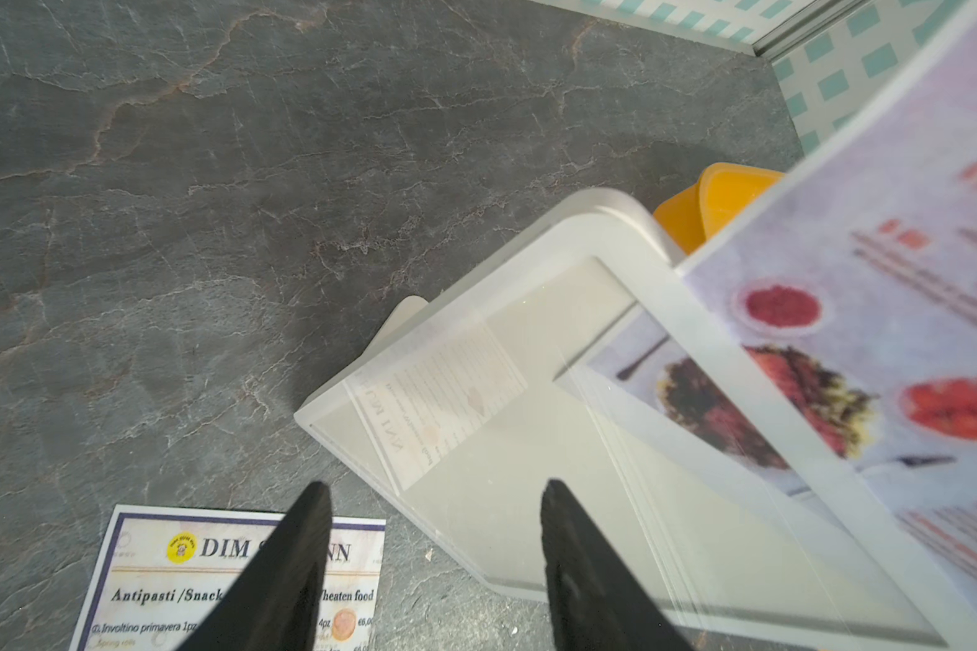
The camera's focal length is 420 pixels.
Question: From the wrist camera view, how far is the white menu holder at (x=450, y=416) from the fingertips?
Answer: 66 millimetres.

